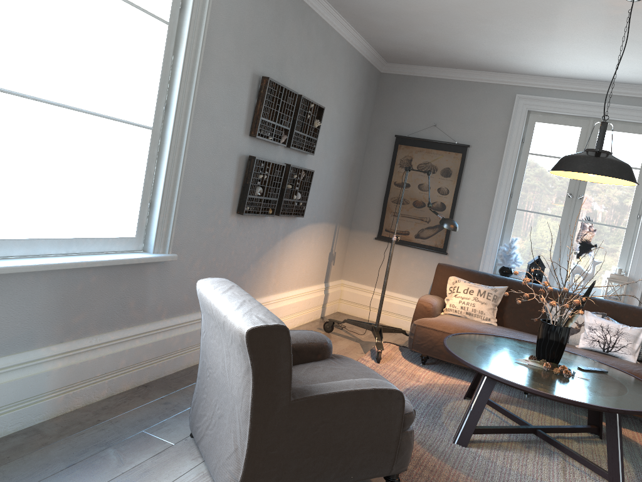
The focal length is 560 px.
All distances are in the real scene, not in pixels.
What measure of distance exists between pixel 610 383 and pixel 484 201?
2.62 m

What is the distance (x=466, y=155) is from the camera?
223 inches

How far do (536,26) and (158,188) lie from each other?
2.91m

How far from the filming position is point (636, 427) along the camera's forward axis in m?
4.09

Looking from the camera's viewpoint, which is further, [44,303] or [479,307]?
[479,307]

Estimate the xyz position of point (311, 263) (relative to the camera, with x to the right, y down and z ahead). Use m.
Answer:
(-0.09, 0.25, 5.33)

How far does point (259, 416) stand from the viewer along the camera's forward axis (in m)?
2.06

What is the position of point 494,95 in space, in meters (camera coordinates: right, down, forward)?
(1.73, -1.42, 5.56)

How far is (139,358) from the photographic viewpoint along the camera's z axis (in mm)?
3165

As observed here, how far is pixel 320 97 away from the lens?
4744 millimetres

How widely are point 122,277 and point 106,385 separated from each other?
0.58 metres

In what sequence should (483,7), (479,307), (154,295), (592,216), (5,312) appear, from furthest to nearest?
(592,216) → (479,307) → (483,7) → (154,295) → (5,312)

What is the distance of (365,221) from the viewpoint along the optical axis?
20.0 feet

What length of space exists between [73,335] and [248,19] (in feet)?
7.13

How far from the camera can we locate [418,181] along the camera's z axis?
19.1ft

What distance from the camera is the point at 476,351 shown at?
11.4 ft

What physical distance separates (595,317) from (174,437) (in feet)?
11.2

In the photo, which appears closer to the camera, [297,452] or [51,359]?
[297,452]

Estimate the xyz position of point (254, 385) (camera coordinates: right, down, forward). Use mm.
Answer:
(-243, 543, 2040)

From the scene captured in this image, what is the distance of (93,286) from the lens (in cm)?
279

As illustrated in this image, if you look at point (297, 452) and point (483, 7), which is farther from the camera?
point (483, 7)

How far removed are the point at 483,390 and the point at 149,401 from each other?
1882 mm

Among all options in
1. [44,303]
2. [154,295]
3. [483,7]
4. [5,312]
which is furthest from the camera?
[483,7]
